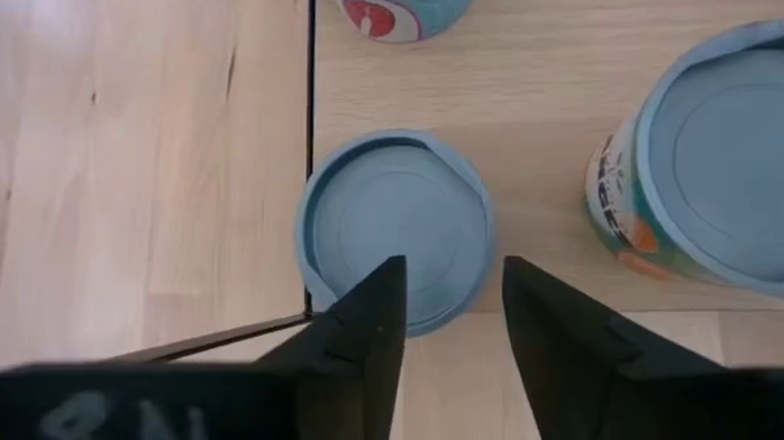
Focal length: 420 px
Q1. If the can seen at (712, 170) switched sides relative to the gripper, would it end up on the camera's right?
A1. no

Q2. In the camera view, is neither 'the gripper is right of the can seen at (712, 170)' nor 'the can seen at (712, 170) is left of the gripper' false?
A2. no

